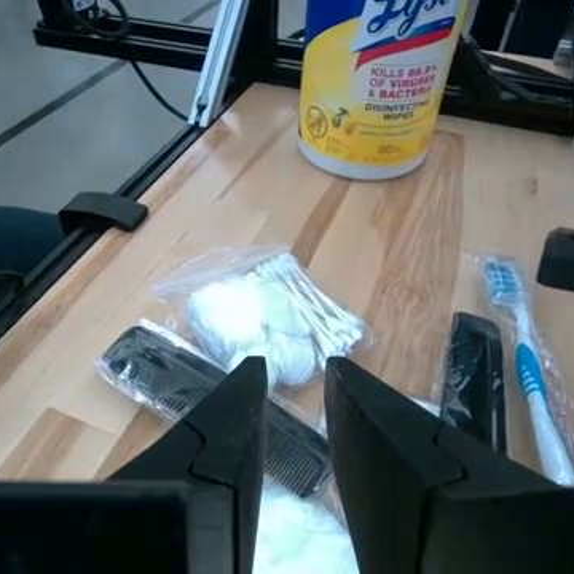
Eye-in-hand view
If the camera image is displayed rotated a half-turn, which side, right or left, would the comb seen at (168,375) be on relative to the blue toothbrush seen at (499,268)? Right
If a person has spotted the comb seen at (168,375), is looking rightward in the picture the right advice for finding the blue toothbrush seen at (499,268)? Yes
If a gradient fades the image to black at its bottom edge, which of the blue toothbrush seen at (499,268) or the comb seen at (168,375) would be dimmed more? The comb
